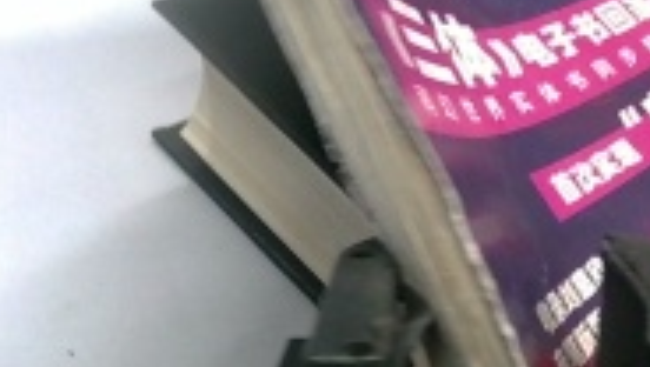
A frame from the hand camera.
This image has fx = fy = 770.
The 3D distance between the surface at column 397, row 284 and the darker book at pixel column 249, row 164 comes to 75 mm.
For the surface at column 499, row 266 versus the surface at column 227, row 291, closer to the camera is the surface at column 499, row 266.
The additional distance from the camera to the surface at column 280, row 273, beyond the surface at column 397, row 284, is 72 mm.
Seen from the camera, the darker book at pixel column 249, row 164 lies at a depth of 161 mm.
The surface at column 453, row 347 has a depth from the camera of 89 mm.
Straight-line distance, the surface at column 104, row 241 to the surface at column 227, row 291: 26 mm.
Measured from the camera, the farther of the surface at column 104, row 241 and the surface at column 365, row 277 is the surface at column 104, row 241.
